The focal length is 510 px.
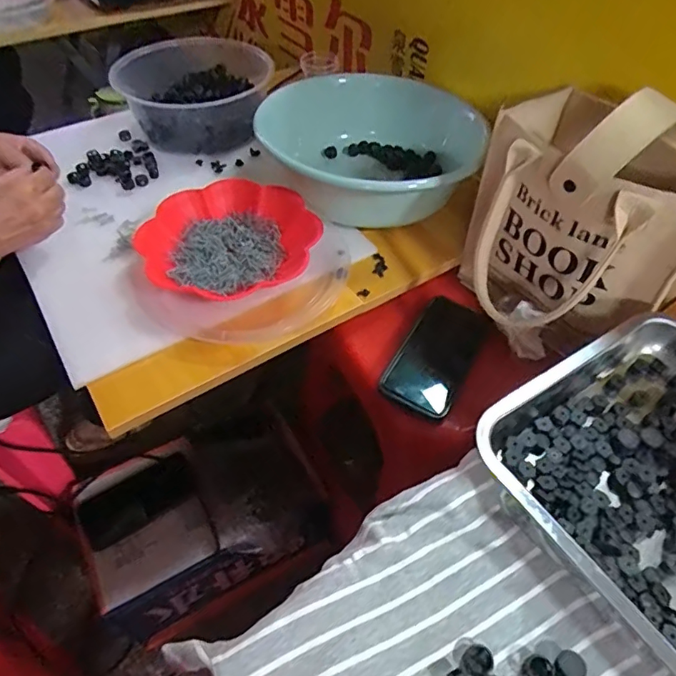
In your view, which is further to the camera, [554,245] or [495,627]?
[554,245]

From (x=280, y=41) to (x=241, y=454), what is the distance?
2.706 ft

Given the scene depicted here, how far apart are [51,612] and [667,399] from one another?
35.98 inches

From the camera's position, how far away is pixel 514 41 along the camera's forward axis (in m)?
1.35

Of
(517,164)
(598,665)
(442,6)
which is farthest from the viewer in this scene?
(442,6)

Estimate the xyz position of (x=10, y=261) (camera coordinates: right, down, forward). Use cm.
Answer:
(-36.0, -8.5, 56.5)

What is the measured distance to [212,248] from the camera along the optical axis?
1.997 feet

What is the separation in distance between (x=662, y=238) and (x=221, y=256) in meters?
0.45

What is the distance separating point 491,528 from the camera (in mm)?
379

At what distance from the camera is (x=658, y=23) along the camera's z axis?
1.24 m

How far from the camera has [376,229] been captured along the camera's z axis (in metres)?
0.66

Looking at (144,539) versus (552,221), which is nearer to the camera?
(552,221)

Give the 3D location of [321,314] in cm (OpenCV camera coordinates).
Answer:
(-1.9, -2.7, 56.9)

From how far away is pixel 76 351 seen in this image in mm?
520

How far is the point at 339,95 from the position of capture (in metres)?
0.72

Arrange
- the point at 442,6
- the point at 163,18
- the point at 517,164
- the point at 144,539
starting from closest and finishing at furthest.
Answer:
the point at 517,164 → the point at 144,539 → the point at 163,18 → the point at 442,6

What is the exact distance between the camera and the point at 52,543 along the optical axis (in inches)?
30.88

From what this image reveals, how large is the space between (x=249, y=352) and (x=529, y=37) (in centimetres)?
125.1

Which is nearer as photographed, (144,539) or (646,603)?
(646,603)

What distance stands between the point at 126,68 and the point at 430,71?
78.3 cm

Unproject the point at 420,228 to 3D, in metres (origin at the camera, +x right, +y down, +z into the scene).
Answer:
(0.110, -0.146, 0.684)

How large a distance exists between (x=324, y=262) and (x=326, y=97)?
0.26m

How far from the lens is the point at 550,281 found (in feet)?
1.80
